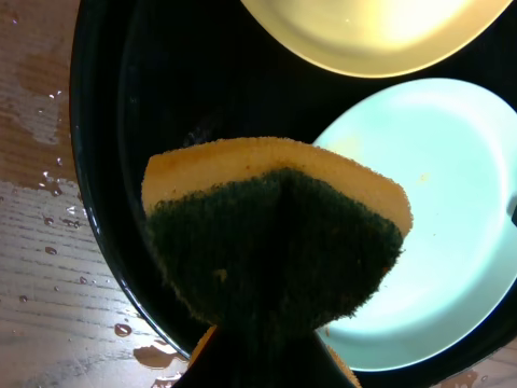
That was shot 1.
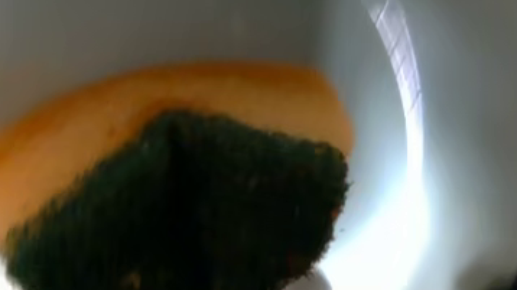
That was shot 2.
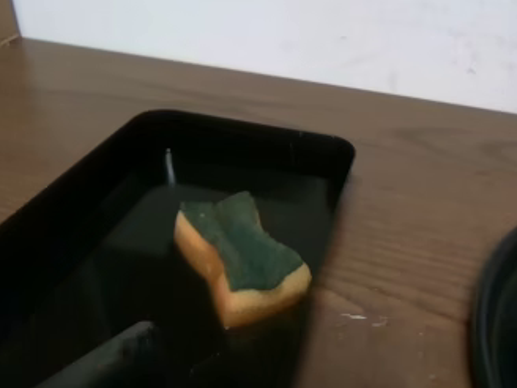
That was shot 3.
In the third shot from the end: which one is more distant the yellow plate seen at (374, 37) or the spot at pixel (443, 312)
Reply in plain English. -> Measured from the camera, the farther of the yellow plate seen at (374, 37) and the spot at pixel (443, 312) is the spot at pixel (443, 312).
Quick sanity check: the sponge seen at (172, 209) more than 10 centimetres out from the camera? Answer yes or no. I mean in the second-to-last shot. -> no
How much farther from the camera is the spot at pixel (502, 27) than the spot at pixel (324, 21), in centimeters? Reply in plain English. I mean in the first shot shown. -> Along the viewing axis, the spot at pixel (502, 27) lies beyond the spot at pixel (324, 21) by 3.3 centimetres.
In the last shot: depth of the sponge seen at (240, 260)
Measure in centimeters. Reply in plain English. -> The sponge seen at (240, 260) appears at a camera distance of 31.6 centimetres.
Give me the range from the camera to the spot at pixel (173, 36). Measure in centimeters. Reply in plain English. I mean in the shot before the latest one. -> Seen from the camera, the spot at pixel (173, 36) lies at a depth of 7.6 centimetres.
